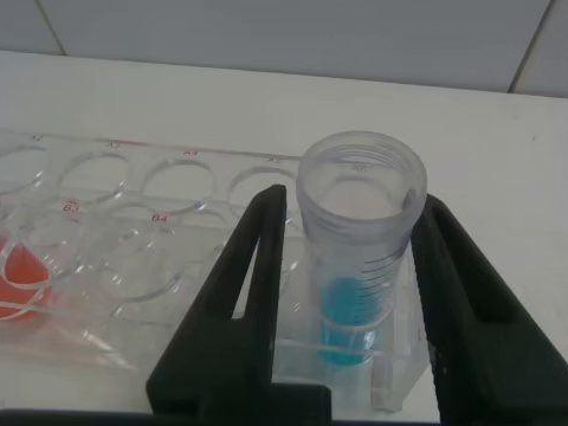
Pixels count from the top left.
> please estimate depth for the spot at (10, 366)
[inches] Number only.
7.5
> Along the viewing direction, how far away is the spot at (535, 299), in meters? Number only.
0.193
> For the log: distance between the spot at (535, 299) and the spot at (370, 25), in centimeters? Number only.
22.6
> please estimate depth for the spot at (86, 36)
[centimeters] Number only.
34.8
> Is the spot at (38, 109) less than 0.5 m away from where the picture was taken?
Yes
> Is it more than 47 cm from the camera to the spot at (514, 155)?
No
